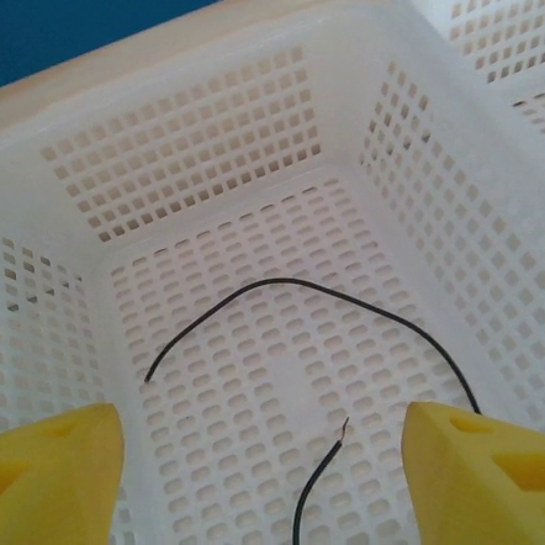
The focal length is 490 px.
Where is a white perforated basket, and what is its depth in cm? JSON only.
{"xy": [303, 147], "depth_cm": 32.8}
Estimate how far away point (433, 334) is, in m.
0.270
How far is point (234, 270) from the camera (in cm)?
31.1
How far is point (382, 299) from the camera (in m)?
0.285
